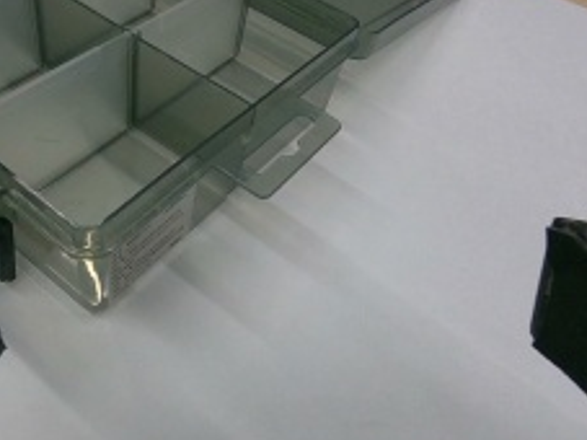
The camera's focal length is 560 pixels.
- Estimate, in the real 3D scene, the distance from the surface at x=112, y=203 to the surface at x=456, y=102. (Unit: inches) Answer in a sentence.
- Between the surface at x=112, y=203 and the surface at x=456, y=102, the distance is 6.1 inches.
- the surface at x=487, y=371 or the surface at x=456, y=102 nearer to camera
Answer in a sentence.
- Checking the surface at x=487, y=371 against the surface at x=456, y=102, the one with less depth is the surface at x=487, y=371.
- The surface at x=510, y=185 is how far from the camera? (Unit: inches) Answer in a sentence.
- The image puts the surface at x=510, y=185 at a depth of 8.9 inches.
